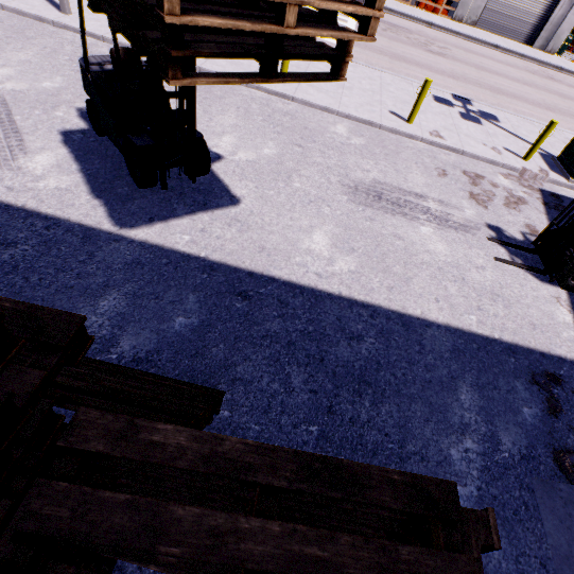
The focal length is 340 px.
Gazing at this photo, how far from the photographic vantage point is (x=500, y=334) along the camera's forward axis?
5188mm

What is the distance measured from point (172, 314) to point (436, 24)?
29.1m

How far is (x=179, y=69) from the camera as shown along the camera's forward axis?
265 cm

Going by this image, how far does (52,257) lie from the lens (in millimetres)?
4546

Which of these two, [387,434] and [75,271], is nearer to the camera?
[387,434]

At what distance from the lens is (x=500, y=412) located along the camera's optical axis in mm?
4290

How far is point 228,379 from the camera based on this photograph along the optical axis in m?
3.92

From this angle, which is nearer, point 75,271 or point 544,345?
point 75,271

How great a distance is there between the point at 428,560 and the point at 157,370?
312 centimetres

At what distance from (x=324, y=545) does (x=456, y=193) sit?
27.1ft

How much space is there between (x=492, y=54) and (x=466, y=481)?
2798 centimetres

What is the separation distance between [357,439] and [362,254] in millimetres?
3106

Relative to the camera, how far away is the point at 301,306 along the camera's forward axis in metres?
4.80

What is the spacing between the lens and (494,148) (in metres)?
10.0

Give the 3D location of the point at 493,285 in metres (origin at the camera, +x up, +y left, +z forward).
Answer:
(0.02, -3.76, 5.95)

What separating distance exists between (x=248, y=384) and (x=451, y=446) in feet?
8.12

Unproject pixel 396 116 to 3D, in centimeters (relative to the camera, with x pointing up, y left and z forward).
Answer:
(512, -330, 999)

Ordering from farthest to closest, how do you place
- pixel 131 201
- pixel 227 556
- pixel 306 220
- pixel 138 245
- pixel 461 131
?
pixel 461 131, pixel 306 220, pixel 131 201, pixel 138 245, pixel 227 556

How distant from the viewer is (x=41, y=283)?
4.27m

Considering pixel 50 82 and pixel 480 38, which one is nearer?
pixel 50 82

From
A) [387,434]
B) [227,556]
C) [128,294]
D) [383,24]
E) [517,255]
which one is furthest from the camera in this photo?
[383,24]

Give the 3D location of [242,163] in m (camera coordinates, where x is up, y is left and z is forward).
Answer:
(2.46, 0.87, 6.86)

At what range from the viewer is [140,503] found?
1.47m
